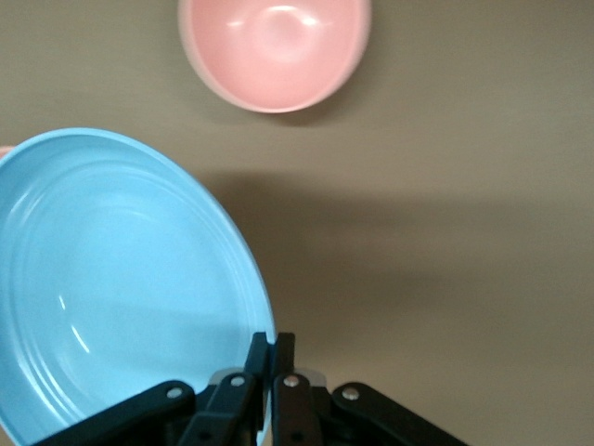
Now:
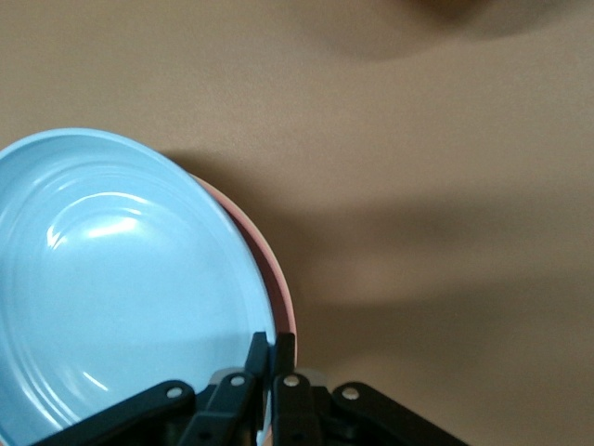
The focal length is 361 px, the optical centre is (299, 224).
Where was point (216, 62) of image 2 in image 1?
[123, 101]
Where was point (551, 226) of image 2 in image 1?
[308, 239]
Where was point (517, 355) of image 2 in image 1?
[280, 310]
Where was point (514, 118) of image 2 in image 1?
[295, 174]
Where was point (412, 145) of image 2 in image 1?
[235, 177]
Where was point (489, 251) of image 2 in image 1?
[271, 247]
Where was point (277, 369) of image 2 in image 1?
on the gripper
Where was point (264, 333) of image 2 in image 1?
on the gripper
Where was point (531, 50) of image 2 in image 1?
[309, 137]
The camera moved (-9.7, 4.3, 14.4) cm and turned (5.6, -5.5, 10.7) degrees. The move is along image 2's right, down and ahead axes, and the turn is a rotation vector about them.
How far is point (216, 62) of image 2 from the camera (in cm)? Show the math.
Same point in image 1: (123, 101)
Lens distortion: small
Corrected for the turn = (123, 101) rotated by (-5.6, 5.5, -10.7) degrees = (152, 172)
Shift in y = 172 - 62 = 110 px
Pixels from centre = 172 - 224 = -52 px
Depth = (focal length * move down - pixels from centre * move ahead) / shift = (361 * 4.3 - (-52) * 14.4) / 110 = (1552.3 - (-748.8)) / 110 = 2301.1 / 110 = 20.9 cm
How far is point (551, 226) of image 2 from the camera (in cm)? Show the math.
Same point in image 1: (308, 239)
Lens distortion: small
Corrected for the turn = (308, 239) rotated by (-5.6, 5.5, -10.7) degrees = (349, 269)
Shift in x = 349 - 551 = -202 px
Pixels from centre = 349 - 299 = 50 px
Depth = (focal length * move right - pixels from centre * move ahead) / shift = (361 * (-9.7) - 50 * 14.4) / (-202) = (-3501.7 - 720) / (-202) = -4221.7 / (-202) = 20.9 cm
